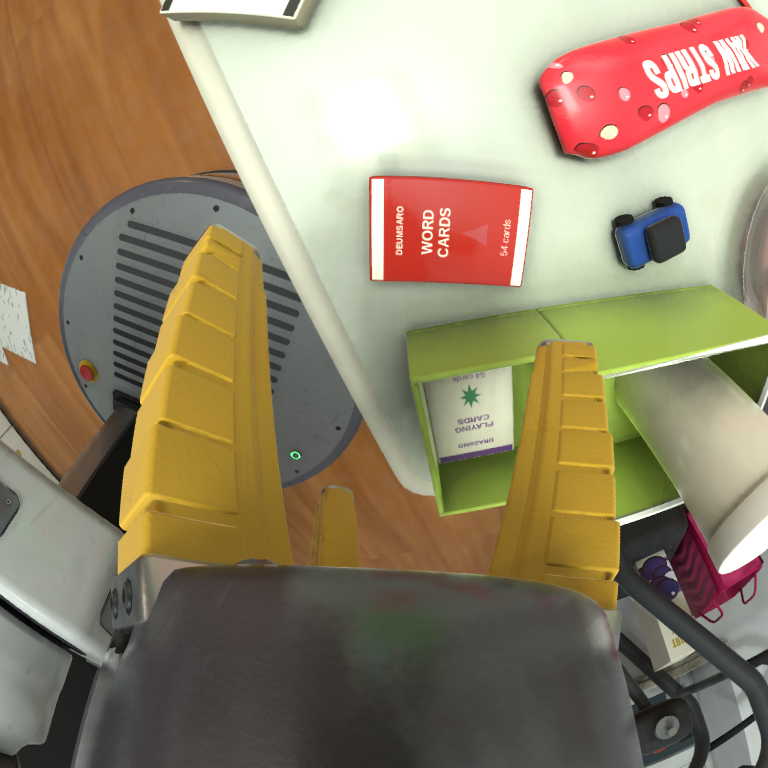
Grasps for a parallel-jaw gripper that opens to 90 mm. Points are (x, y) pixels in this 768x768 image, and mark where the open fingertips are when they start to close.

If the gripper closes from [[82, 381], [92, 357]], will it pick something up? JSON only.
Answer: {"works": true}

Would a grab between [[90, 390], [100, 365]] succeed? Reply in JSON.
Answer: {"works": false, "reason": "slips"}

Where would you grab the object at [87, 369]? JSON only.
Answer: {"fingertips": [[74, 357], [101, 385]]}

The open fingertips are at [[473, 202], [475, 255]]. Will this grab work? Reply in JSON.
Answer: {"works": false, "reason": "too_narrow"}

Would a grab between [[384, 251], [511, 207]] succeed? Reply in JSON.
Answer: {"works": false, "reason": "too_narrow"}

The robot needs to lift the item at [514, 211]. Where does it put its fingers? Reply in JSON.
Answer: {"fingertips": [[444, 291], [451, 160]]}

